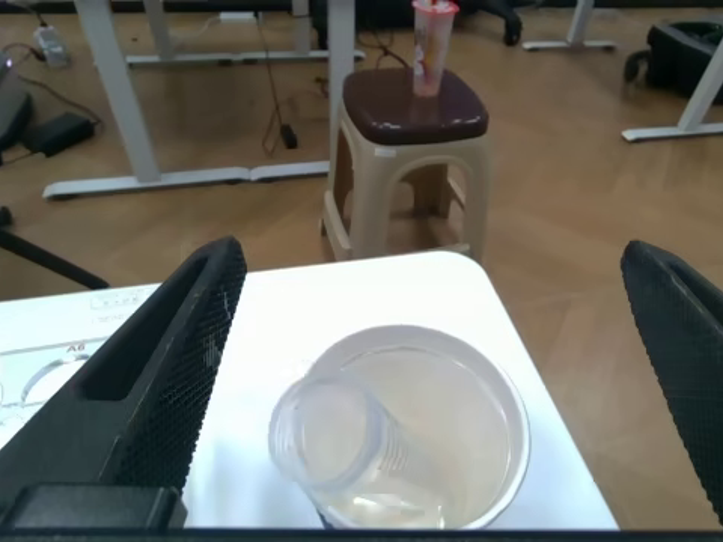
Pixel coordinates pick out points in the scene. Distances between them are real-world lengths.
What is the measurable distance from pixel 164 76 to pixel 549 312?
1.829m

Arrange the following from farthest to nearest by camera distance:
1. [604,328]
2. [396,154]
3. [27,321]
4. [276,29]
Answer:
[276,29] → [604,328] → [396,154] → [27,321]

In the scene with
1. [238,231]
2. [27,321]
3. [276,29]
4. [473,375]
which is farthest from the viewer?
[276,29]

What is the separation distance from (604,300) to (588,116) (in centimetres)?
105.9

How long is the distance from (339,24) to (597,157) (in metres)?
1.080

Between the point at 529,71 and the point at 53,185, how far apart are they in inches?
78.61

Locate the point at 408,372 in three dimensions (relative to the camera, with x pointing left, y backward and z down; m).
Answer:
(-0.016, -0.166, 0.035)

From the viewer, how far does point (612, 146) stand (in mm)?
1832

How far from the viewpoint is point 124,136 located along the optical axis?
4.670ft

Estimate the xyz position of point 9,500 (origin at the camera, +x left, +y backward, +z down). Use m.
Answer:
(0.048, -0.070, 0.032)

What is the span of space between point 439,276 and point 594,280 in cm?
117.3

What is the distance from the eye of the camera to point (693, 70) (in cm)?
200.2

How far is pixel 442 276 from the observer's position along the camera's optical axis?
0.322 metres

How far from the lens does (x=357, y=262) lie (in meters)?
0.327

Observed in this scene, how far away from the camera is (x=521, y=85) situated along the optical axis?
216.5cm

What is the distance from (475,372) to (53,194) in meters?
1.657

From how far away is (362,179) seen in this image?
101.0 centimetres

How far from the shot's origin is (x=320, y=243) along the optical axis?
1415mm

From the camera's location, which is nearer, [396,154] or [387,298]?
[387,298]

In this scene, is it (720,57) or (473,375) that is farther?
(720,57)

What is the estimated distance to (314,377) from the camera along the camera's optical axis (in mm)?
155

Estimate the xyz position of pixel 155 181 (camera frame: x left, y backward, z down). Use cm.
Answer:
(62.6, -154.6, -27.4)

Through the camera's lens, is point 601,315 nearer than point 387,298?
No
